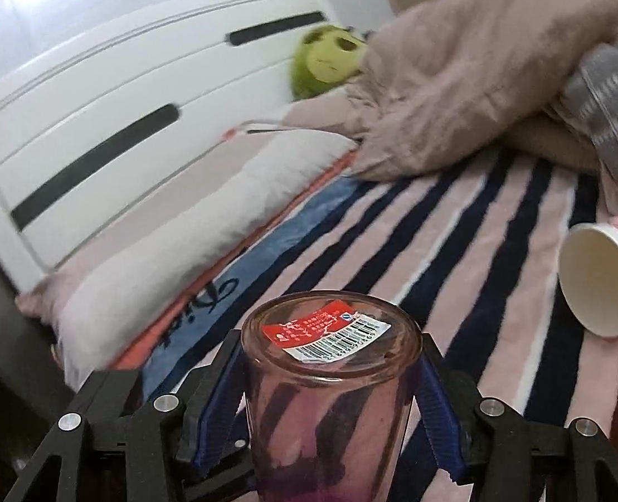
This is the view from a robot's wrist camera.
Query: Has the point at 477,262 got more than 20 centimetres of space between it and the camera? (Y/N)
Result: Y
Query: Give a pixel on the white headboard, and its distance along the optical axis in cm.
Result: 130,122, 76.3 centimetres
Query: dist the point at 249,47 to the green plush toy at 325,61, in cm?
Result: 26.0
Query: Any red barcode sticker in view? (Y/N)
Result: Y
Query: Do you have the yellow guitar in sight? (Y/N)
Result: N
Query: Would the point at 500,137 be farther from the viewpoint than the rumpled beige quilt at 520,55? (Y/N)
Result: Y
